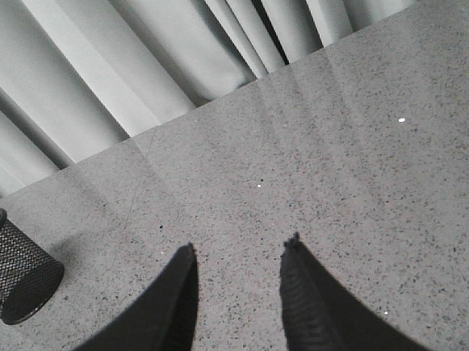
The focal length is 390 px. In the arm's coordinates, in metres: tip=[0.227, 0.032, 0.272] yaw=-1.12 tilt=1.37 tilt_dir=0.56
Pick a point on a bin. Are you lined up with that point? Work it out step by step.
Bin: pixel (9, 262)
Where the gripper would land if it went straight down: below the image
Offset right in the image ≈ -0.324 m
Offset up in the image ≈ 0.220 m
Image right, in the arm's axes = (cos(yaw), sin(yaw)) = (cos(-1.12), sin(-1.12)) = (0.436, -0.900)
Image up, in the arm's axes = (-sin(yaw), cos(yaw)) = (0.900, 0.436)
Move = offset right × image right + offset up × image up = -0.324 × (0.436, -0.900) + 0.220 × (0.900, 0.436) = (0.057, 0.388) m
New position = tip + move = (0.227, 0.032) + (0.057, 0.388) = (0.284, 0.420) m
Distance to move = √(0.057² + 0.388²) = 0.392 m
Lined up (within 0.02 m)? 0.392 ≥ 0.02, so no
